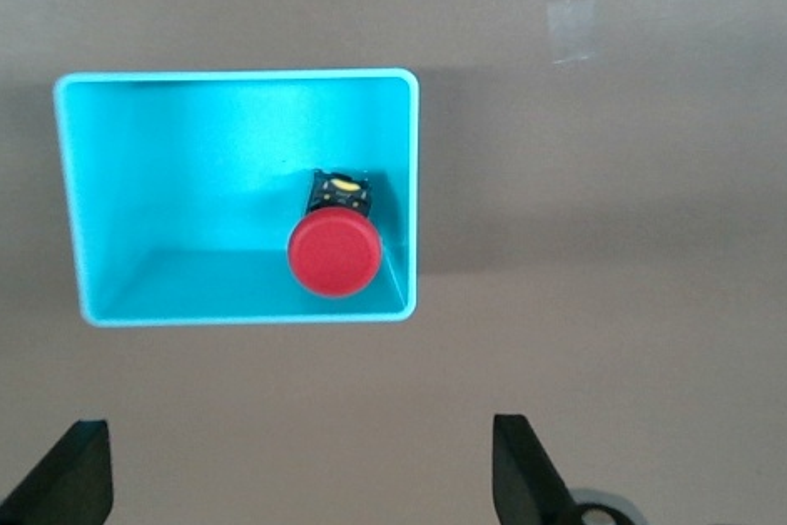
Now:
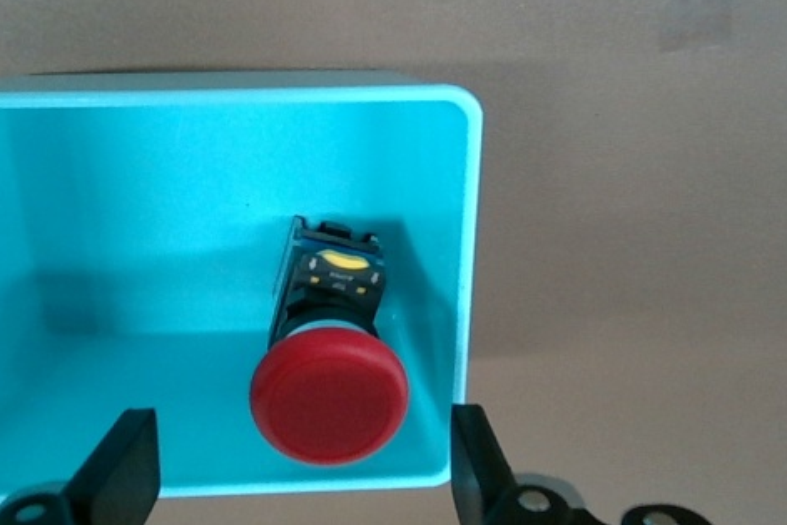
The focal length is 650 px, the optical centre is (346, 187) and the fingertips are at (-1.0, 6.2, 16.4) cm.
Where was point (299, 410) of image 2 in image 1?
[314, 256]
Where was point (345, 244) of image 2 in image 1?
[346, 179]
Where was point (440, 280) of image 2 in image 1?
[400, 193]
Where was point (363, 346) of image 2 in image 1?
[352, 219]
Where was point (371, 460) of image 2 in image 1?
[358, 299]
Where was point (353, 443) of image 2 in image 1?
[346, 281]
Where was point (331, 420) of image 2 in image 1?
[333, 263]
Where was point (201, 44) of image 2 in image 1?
[257, 57]
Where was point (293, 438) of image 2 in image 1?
[309, 275]
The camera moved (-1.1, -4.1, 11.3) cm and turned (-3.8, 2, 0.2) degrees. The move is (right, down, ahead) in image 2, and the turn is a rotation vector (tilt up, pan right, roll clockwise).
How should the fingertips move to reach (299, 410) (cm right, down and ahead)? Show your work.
Same point in image 1: (314, 256)
Lens distortion: small
Corrected for the turn = (314, 256) rotated by (3.8, -2, -0.2) degrees = (292, 213)
Parallax in y = 213 - 410 = -197 px
Pixels from centre = 213 - 187 = 26 px
Depth = (focal length * move down - pixels from centre * move ahead) / parallax = (650 * (-4.1) - 26 * 11.3) / (-197) = (-2665 - 293.8) / (-197) = -2958.8 / (-197) = 15.0 cm
Right of the camera = (x - centre x) * depth / focal length = (299 - 346) * 15.0 / 650 = -1.1 cm
Down from the camera = (y - centre y) * depth / focal length = (410 - 187) * 15.0 / 650 = 5.1 cm
From the fingertips = (right, down, depth) - fingertips = (-1.1, 5.1, 15.0) - (-1.0, 6.2, 16.4) = (-0.1, -1.1, -1.4) cm
Between the fingers? maybe
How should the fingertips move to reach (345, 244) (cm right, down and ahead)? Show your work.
Same point in image 1: (346, 179)
Lens distortion: small
Corrected for the turn = (346, 179) rotated by (3.8, -2, -0.2) degrees = (323, 136)
Parallax in y = 136 - 244 = -108 px
Pixels from centre = 136 - 187 = -51 px
Depth = (focal length * move down - pixels from centre * move ahead) / parallax = (650 * (-4.1) - (-51) * 11.3) / (-108) = (-2665 - (-576.3)) / (-108) = -2088.7 / (-108) = 19.3 cm
Right of the camera = (x - centre x) * depth / focal length = (345 - 346) * 19.3 / 650 = 0.0 cm
Down from the camera = (y - centre y) * depth / focal length = (244 - 187) * 19.3 / 650 = 1.7 cm
From the fingertips = (right, down, depth) - fingertips = (0.0, 1.7, 19.3) - (-1.0, 6.2, 16.4) = (1.0, -4.5, 2.9) cm
Between the fingers? no
